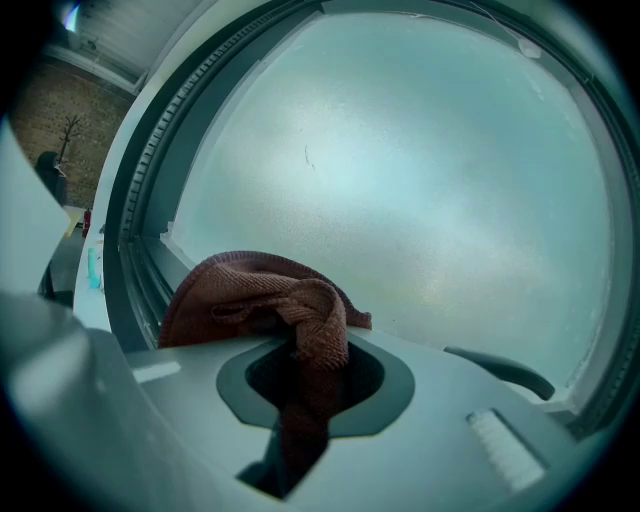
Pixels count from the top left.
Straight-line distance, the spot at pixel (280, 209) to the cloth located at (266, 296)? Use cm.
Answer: approx 7.9 cm
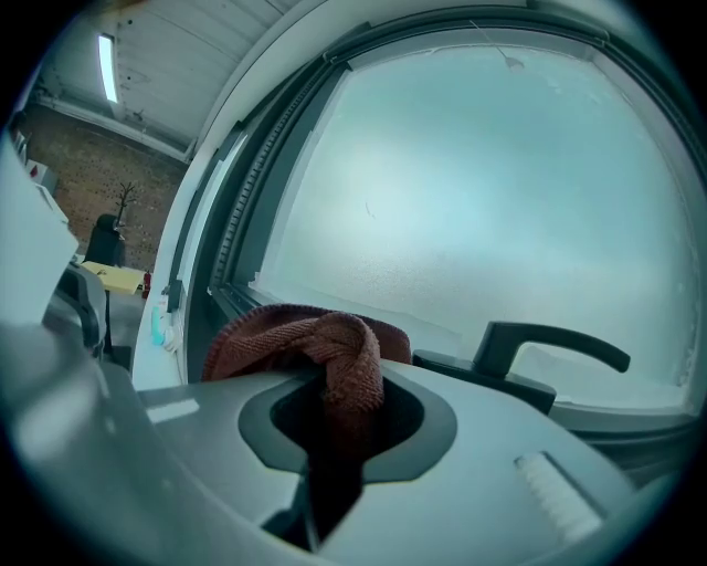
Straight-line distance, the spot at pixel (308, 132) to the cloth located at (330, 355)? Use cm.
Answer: approx 47.7 cm
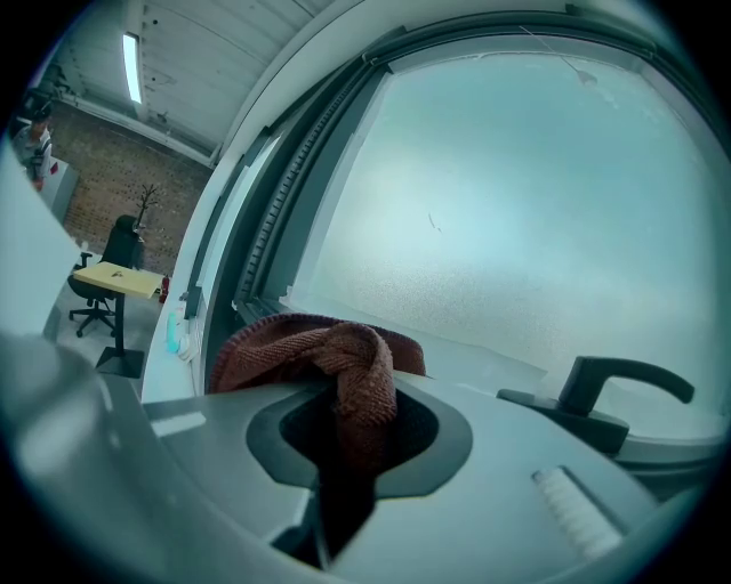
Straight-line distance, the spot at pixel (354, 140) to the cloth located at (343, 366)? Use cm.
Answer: approx 43.1 cm
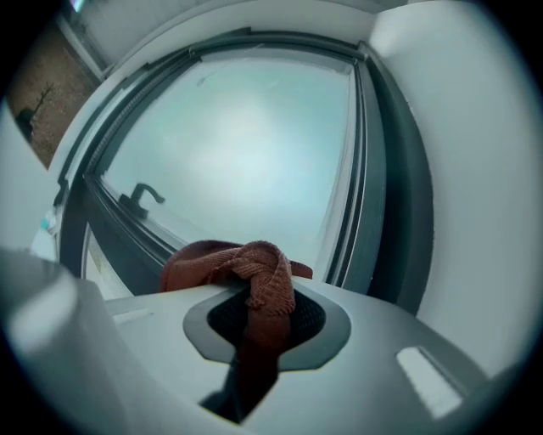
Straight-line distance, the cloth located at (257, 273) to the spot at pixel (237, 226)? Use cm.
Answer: approx 14.2 cm
